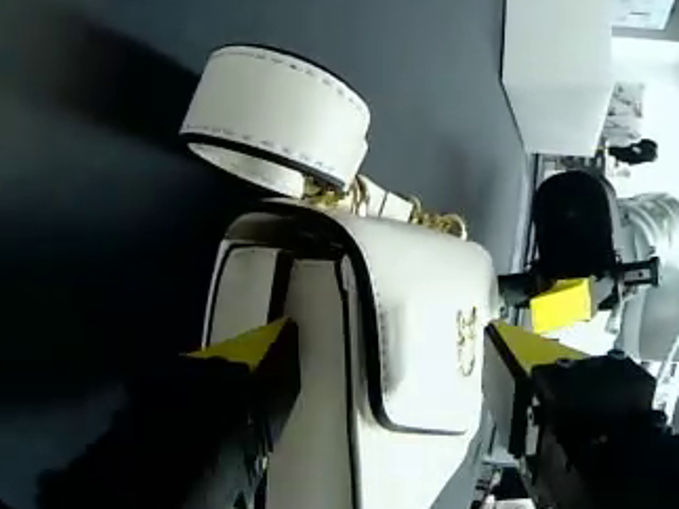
the point at (438, 163) distance from lens: 13 in
line length the point at (488, 179) to the point at (614, 219): 8 in
closest between the point at (614, 219) and the point at (671, 64): the point at (614, 219)
the point at (291, 428) depth from viewpoint: 4 in
estimated depth of the point at (341, 226): 5 in
camera-to-point at (190, 3) distance: 4 in
the point at (488, 179) depth from viewpoint: 19 in
the point at (190, 3) ↔ the point at (671, 64) distance: 249 in
